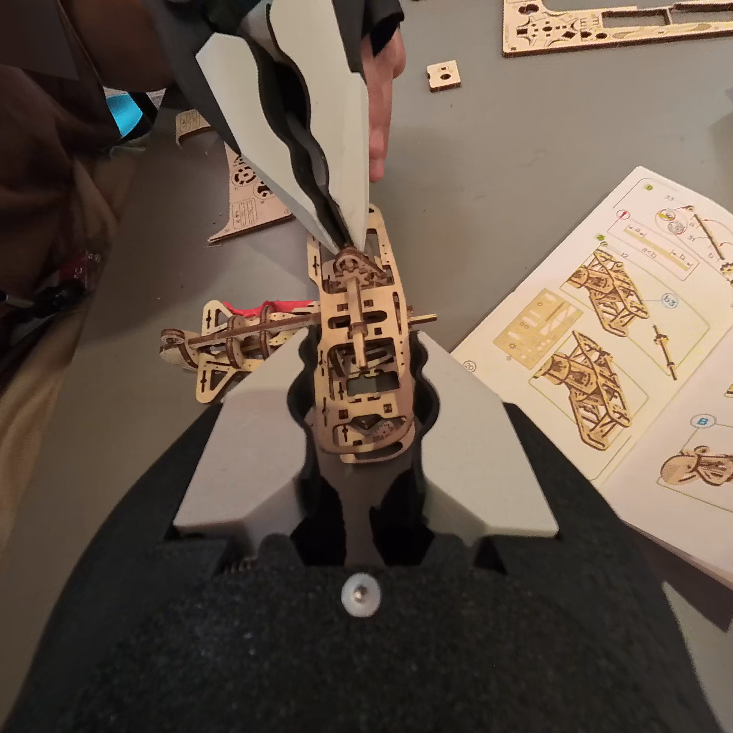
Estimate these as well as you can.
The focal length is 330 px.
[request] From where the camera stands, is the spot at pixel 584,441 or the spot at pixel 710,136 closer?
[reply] the spot at pixel 584,441
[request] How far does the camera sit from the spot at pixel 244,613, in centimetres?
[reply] about 4.8 centimeters
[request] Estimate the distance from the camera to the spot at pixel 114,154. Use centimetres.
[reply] about 32.0 centimeters
